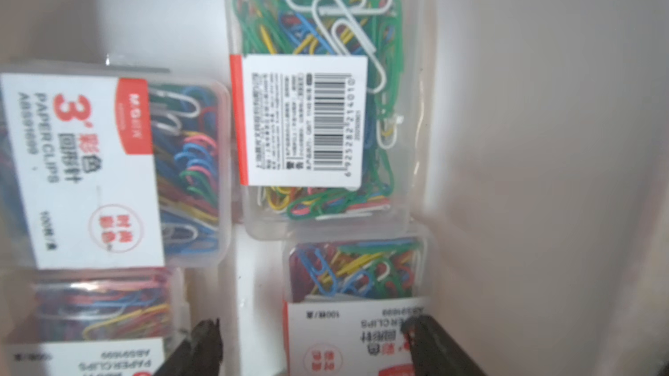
Along the tool axis, the labelled case at [272, 24] sits beyond the tool tip by 0.023 m.
Going by the hand-eye camera, the hand must shift toward the labelled case at [272, 24] up.
Compared with the fingertips, the labelled case at [272, 24] sits off to the side by 0.011 m left.
